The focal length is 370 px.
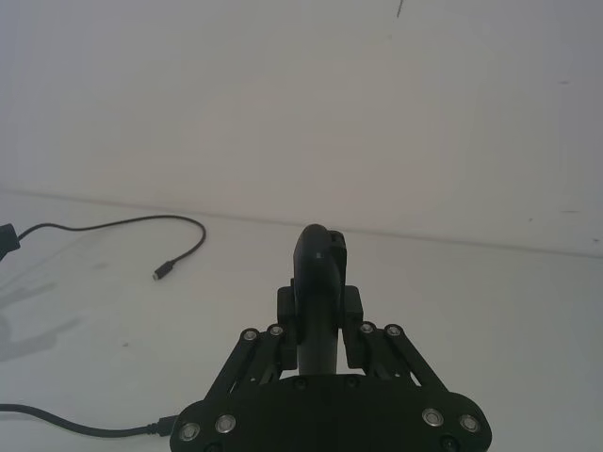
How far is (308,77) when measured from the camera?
0.573 meters

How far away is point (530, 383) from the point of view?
0.380 meters

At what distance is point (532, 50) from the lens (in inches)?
19.91

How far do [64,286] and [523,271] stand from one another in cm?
66.0

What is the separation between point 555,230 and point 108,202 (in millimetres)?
815

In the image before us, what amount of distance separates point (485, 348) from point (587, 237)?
35.9cm

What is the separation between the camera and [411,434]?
0.313 ft

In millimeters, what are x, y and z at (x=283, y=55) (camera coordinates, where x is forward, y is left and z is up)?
(563, 31, 261)

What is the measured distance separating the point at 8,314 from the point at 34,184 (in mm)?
429

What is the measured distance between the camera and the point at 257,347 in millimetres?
145

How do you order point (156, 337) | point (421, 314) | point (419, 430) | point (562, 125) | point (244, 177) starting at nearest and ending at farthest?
1. point (419, 430)
2. point (156, 337)
3. point (421, 314)
4. point (562, 125)
5. point (244, 177)

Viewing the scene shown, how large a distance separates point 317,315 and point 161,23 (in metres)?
0.589

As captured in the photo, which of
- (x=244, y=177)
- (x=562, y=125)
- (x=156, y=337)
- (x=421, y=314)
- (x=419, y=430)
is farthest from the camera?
(x=244, y=177)

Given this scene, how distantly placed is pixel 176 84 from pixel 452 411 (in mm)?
637

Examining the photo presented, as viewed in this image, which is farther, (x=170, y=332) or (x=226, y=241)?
(x=226, y=241)

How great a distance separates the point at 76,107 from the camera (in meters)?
0.661

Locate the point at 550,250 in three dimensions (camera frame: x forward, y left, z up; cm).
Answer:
(63.7, -42.9, -4.3)

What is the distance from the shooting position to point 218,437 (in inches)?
3.73

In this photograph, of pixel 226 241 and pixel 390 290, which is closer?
pixel 390 290

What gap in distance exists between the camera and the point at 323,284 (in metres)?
0.151

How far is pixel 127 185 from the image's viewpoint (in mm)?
726

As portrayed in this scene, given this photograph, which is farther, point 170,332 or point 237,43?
point 237,43

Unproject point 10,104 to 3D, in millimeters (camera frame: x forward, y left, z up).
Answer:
(678, 541, 226)
